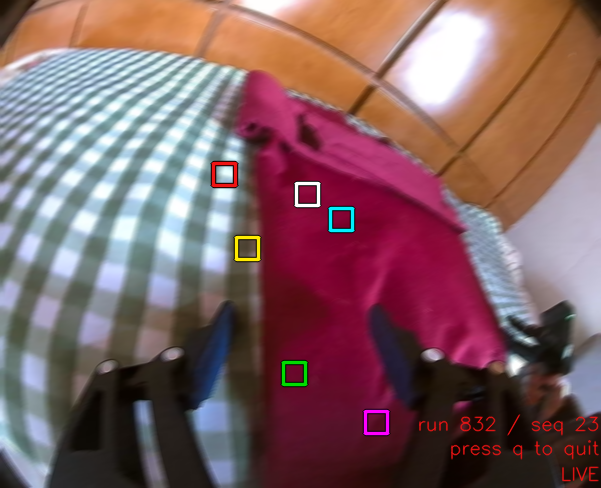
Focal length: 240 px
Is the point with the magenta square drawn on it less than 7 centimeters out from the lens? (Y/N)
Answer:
N.
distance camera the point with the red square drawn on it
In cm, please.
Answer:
17.8 centimeters.
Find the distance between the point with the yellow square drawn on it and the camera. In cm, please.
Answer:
14.1 centimeters.
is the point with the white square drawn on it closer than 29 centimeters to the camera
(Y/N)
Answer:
Y.
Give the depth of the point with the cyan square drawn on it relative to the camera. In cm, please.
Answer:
20.4 centimeters.
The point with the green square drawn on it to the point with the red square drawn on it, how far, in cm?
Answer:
14.9 centimeters.
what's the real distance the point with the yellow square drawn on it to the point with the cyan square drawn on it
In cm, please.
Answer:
9.4 centimeters.
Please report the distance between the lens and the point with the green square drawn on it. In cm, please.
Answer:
9.9 centimeters.
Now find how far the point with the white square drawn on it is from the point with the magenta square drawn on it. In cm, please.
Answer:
17.5 centimeters.
